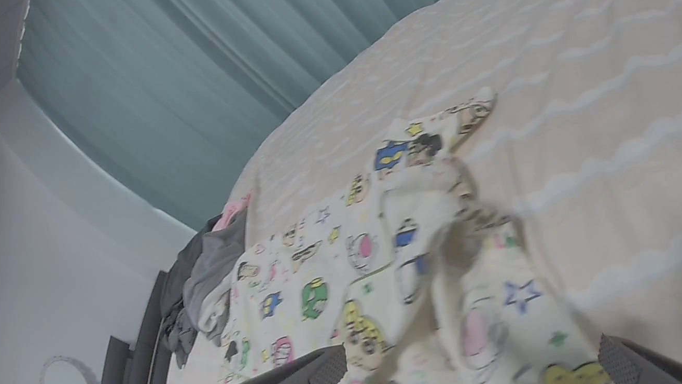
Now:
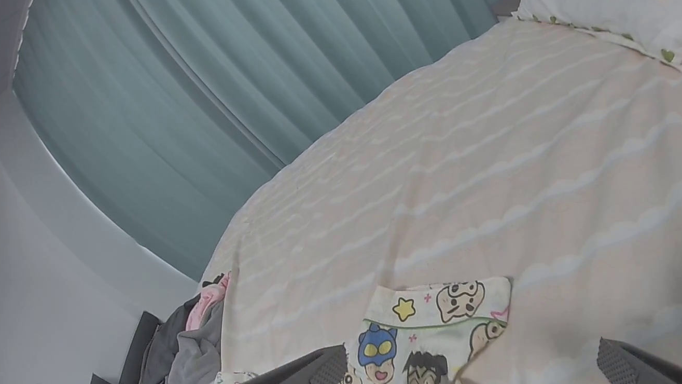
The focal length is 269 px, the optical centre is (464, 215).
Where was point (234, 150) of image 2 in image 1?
[245, 98]
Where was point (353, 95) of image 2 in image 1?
[359, 37]
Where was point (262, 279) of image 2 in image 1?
[285, 177]
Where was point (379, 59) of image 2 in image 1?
[384, 3]
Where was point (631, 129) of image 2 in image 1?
[592, 6]
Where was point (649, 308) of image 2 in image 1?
[597, 82]
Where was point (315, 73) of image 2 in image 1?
[323, 19]
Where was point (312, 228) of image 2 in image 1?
[333, 126]
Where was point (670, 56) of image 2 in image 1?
out of view
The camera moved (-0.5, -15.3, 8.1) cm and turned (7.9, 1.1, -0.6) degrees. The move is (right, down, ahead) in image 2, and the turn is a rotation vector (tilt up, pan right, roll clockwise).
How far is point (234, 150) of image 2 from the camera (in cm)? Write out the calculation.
Match in image 1: (245, 98)
Lens distortion: too large to triangulate
Depth: about 117.2 cm
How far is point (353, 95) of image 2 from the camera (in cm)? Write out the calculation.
Match in image 1: (359, 37)
Lens distortion: too large to triangulate
Depth: about 118.9 cm
